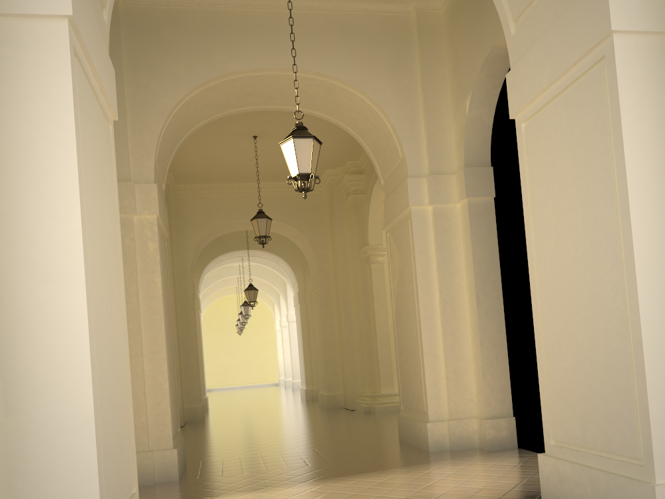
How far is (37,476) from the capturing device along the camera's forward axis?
311cm

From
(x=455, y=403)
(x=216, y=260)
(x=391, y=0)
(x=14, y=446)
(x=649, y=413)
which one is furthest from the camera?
(x=216, y=260)

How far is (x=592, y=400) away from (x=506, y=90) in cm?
495

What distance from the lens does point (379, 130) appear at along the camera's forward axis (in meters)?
9.41

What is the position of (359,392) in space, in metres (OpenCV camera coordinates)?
(0.74, 3.84, 15.30)

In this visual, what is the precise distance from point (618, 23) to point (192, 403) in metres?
13.9

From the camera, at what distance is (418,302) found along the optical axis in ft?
27.8

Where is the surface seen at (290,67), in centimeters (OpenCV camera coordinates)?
(-60, -256, 877)

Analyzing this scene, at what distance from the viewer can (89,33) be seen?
4119mm

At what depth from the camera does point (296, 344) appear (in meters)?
29.9

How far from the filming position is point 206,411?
18975 mm

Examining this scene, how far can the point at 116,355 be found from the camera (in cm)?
409

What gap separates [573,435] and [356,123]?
6.44 m

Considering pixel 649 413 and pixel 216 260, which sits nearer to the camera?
pixel 649 413

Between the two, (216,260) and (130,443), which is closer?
(130,443)

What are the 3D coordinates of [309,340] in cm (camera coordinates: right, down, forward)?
(-84, 333, 2102)

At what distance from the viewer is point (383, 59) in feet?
29.8

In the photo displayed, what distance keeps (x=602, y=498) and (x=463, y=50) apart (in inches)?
248

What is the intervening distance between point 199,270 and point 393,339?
8643 mm

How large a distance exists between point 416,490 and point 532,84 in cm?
403

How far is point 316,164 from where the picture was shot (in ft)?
22.6

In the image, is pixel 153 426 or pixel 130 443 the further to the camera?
pixel 153 426

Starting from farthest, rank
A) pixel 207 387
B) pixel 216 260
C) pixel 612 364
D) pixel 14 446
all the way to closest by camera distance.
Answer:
pixel 207 387, pixel 216 260, pixel 612 364, pixel 14 446
